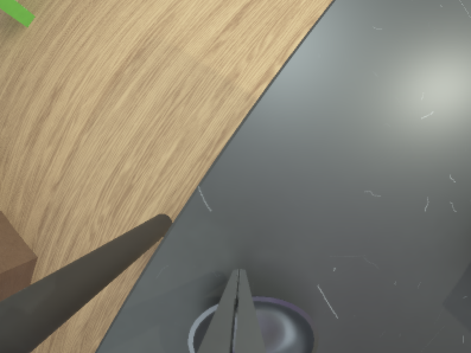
<question>Would the gripper have to move left or right to meet the bowl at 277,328?
[A] left [B] right</question>
<answer>[B]</answer>
<question>How far are you from pixel 457,101? Measure from the fingertips.
[A] 35.5 cm [B] 20.8 cm</question>
<answer>[B]</answer>
<question>how far till the fingertips are even with pixel 405,224
In centimetres, please.</question>
<answer>2.0 cm.</answer>
<question>Side offset from my fingertips to pixel 405,224?
[A] right 11.3 cm [B] left 11.3 cm</question>
<answer>[A]</answer>
